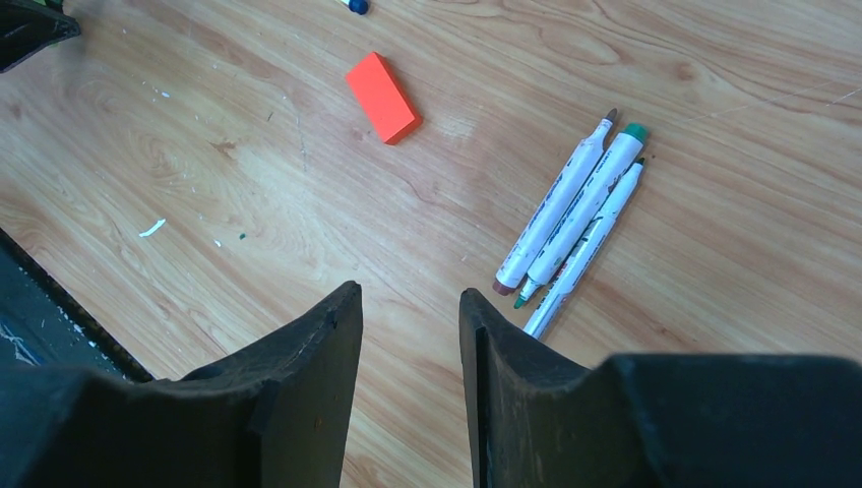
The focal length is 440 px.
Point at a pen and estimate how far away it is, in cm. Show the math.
Position in the image: (578, 167)
Edge pixels: (499, 292), (615, 109)
Apparent size = sqrt((615 - 499)^2 + (292 - 109)^2) = 217 px
Actual size ≈ 11.2 cm
Depth = focal length * actual size / apparent size = 440 * 11.2 / 217 = 22.7 cm
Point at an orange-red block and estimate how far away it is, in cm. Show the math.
Position in the image: (372, 81)
Edge pixels: (360, 62), (405, 135)
Apparent size = sqrt((405 - 360)^2 + (135 - 62)^2) = 86 px
Actual size ≈ 5.3 cm
Depth = focal length * actual size / apparent size = 440 * 5.3 / 86 = 27.1 cm
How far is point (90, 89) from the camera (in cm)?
36.9
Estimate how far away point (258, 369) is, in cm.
7.8
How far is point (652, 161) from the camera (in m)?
0.217
